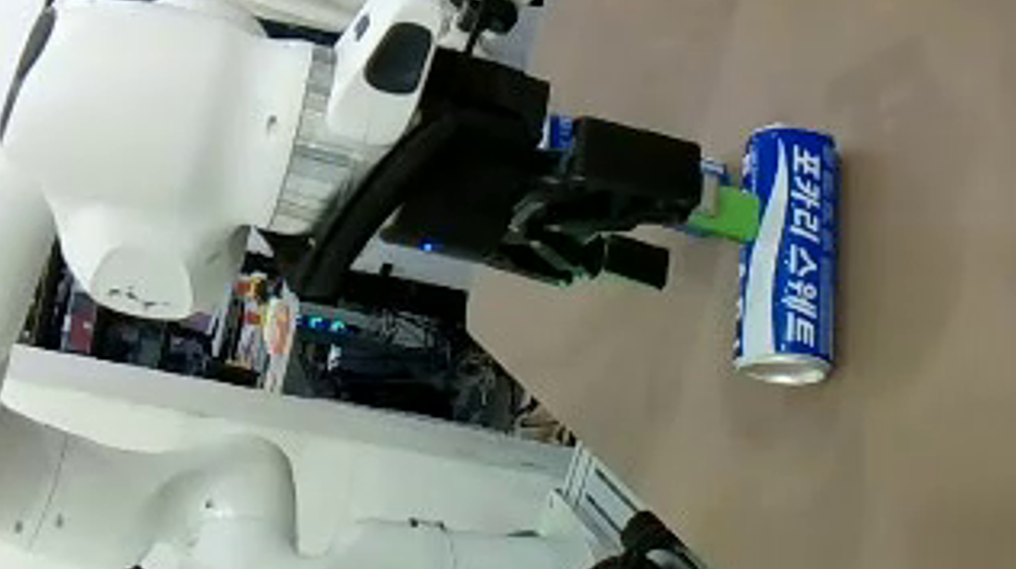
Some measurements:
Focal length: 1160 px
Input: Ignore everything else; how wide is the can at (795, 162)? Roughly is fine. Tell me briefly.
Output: About 5 centimeters.
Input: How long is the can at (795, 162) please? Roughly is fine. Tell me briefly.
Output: My estimate is 14 centimeters.
